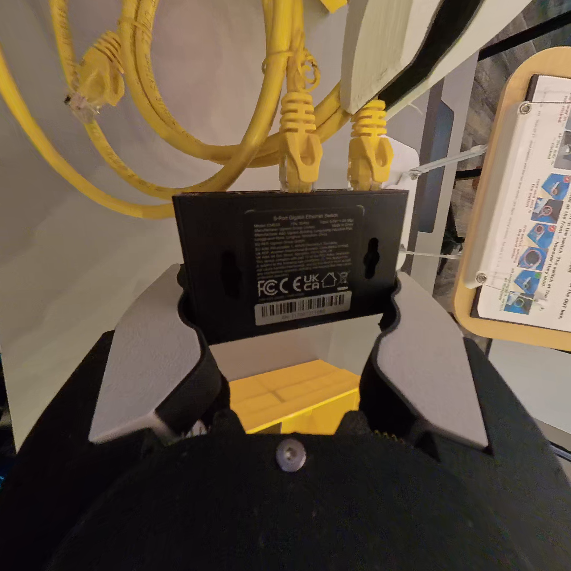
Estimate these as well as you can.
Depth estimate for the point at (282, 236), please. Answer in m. Approximately 0.085 m.
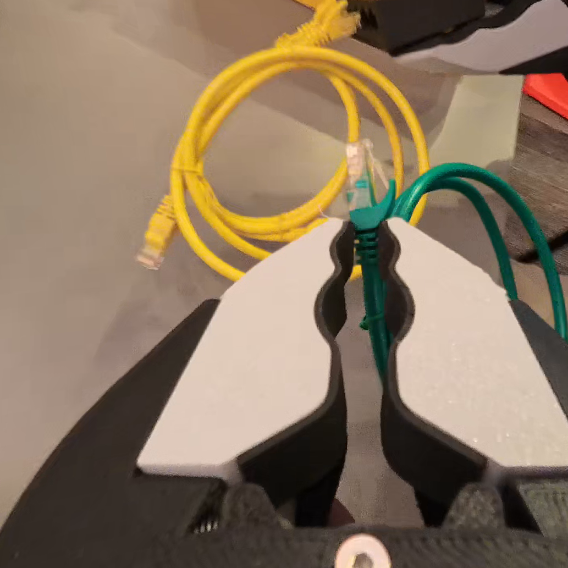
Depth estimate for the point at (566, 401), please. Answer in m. Approximately 0.066 m.
